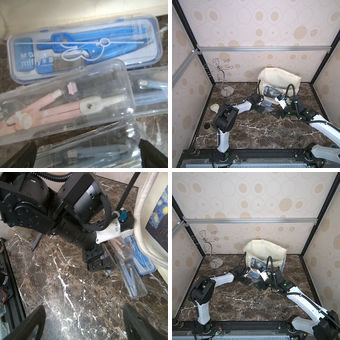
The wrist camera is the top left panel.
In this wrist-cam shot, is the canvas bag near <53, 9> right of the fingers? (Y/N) N
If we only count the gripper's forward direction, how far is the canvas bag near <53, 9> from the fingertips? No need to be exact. 0.06 m
